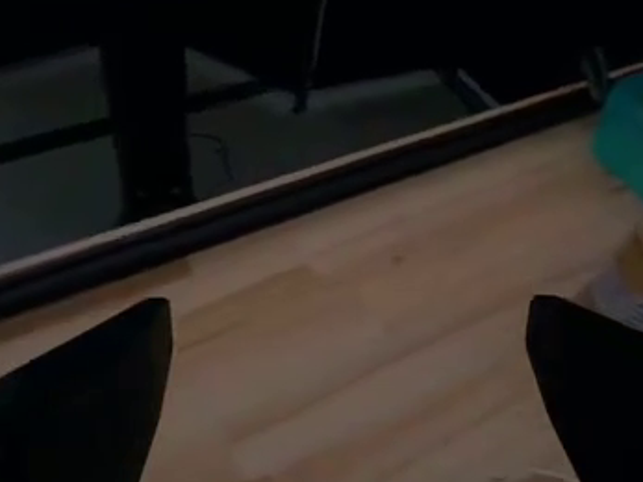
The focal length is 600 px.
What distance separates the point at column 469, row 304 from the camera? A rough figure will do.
43 cm.

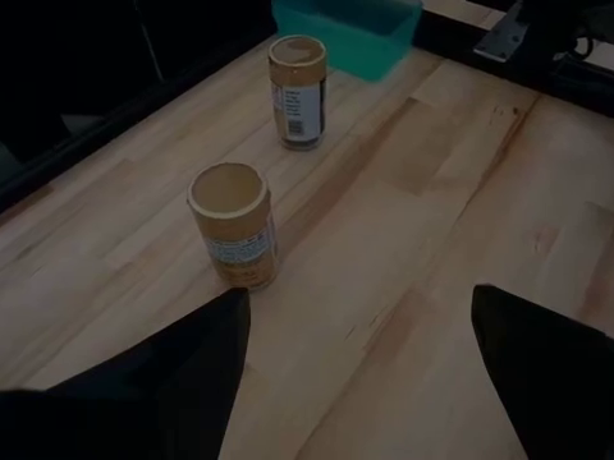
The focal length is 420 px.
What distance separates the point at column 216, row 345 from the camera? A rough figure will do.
8 cm.

